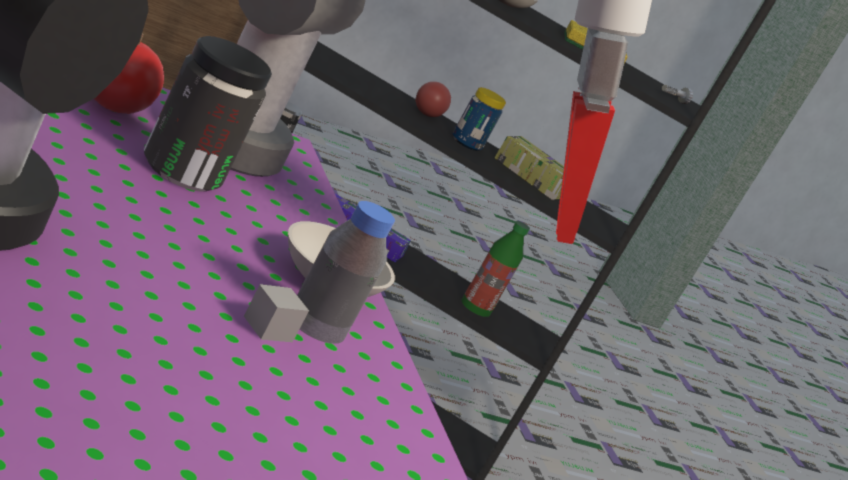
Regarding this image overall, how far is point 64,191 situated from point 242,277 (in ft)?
0.489

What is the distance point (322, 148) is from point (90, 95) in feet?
9.752

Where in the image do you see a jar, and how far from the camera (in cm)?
(207,114), 115.5 cm

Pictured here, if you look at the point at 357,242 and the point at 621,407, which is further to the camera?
the point at 621,407

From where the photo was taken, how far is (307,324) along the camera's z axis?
1059mm

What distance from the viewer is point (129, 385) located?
88.5 centimetres

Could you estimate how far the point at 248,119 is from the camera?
1176 millimetres

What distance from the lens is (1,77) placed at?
0.895 meters

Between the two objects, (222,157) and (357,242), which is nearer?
(357,242)

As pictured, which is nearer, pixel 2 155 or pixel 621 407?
pixel 2 155

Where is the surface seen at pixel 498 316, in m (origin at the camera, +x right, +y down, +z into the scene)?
(0.142, 0.146, 2.704)

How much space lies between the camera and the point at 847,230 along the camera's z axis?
5.387 m

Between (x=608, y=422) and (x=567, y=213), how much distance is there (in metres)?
2.138

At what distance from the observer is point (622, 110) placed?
4.585m

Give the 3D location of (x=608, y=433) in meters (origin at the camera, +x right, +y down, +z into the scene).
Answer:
(0.413, 0.433, 3.180)

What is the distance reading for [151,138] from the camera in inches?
46.75

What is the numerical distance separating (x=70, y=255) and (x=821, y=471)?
2.946 metres

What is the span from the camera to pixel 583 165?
3.748 ft
